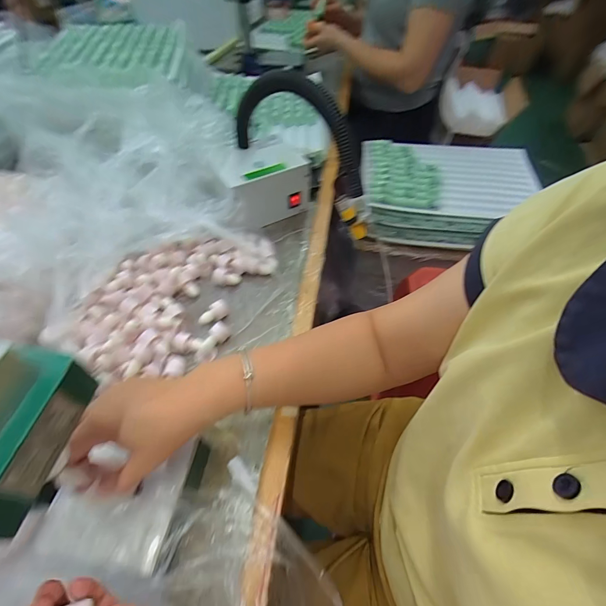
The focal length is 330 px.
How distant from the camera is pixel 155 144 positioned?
568 millimetres

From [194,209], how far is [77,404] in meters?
0.42

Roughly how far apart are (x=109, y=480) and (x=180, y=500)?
67 mm

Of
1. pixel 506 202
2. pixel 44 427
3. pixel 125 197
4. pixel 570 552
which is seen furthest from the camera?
pixel 506 202

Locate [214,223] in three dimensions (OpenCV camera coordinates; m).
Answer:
(-0.148, -0.132, 0.553)

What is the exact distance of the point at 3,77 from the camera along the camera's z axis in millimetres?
566

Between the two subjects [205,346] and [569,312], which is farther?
[205,346]

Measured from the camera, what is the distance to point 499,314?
0.765 ft

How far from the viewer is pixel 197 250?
575 millimetres

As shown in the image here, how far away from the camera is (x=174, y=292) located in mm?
526

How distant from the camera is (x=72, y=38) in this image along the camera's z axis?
33.20 inches

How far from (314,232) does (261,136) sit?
35.9 cm

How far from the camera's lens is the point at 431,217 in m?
0.83

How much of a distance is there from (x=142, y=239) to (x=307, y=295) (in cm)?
27.5

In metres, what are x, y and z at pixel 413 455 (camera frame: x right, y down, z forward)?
(0.105, 0.145, 0.316)

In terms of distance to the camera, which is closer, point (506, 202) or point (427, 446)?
point (427, 446)

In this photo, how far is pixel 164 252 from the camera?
0.55 m

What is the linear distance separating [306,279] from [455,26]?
93.8 centimetres

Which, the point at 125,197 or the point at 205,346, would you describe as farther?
the point at 125,197

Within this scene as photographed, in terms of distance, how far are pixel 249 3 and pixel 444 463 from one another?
1322mm

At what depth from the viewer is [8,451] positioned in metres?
0.17

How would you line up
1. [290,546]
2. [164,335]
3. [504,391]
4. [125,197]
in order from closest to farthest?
[504,391], [290,546], [164,335], [125,197]

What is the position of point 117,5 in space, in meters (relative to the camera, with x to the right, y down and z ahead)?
(-0.701, -1.124, 1.265)
